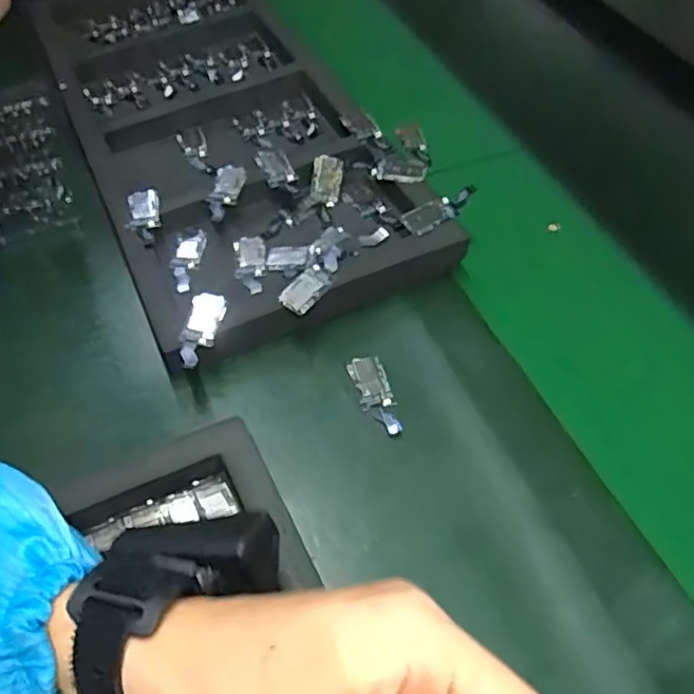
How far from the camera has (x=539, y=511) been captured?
374 millimetres

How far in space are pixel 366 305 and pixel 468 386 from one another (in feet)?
0.289

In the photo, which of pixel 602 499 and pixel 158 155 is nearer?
pixel 602 499

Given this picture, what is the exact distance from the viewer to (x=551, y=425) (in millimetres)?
405

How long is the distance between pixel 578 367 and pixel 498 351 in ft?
0.253

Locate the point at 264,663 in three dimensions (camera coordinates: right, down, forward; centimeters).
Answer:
(-2.5, 9.7, 19.1)

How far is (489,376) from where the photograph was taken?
1.407 ft

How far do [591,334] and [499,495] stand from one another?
166mm

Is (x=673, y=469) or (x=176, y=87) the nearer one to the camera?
(x=673, y=469)

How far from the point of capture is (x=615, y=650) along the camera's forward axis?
0.330 meters

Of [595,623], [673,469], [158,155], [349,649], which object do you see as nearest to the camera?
[349,649]

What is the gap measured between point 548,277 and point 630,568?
0.224 meters

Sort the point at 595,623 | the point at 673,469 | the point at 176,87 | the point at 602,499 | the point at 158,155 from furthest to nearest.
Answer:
the point at 176,87, the point at 158,155, the point at 673,469, the point at 602,499, the point at 595,623

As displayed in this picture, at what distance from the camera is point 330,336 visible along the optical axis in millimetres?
435

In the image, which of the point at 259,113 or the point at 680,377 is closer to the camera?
the point at 680,377

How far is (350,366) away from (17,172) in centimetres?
35.1

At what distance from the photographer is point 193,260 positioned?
0.467m

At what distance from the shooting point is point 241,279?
0.459 m

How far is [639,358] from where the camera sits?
483mm

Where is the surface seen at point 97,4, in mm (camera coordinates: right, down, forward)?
(-272, -371, 694)

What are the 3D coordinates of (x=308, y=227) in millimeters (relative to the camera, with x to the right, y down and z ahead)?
(-30, -90, 494)

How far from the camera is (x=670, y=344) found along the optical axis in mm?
486

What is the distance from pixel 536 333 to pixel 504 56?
55.66 inches
